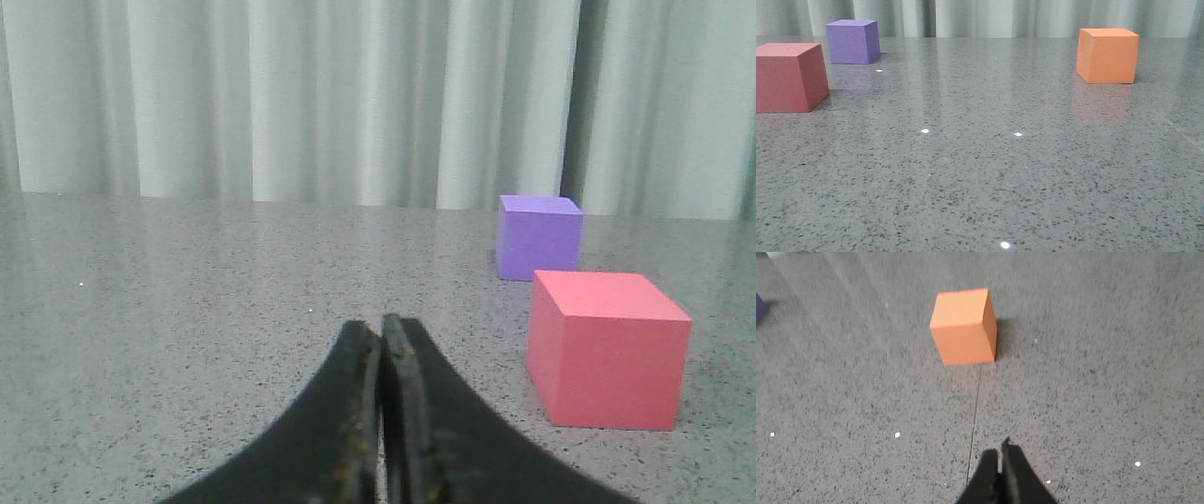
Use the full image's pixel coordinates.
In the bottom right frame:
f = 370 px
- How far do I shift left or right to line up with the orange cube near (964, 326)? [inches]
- 1.5 in to the left
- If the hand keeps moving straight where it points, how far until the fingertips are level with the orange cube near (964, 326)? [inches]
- 11.3 in
